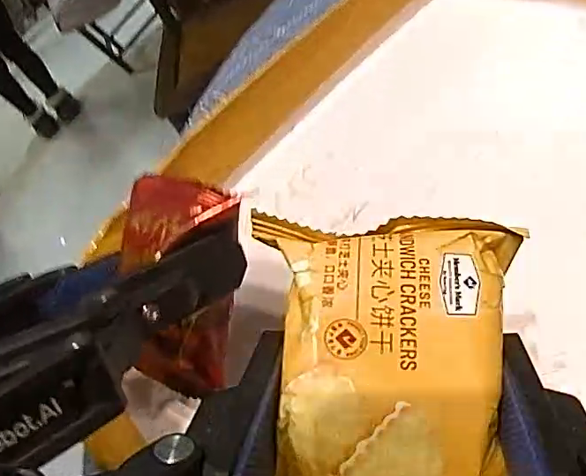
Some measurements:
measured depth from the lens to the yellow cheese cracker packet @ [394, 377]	4.0 inches
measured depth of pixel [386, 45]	11.9 inches
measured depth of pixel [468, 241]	4.5 inches
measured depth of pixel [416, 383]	4.0 inches
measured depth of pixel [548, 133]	8.5 inches
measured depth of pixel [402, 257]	4.5 inches
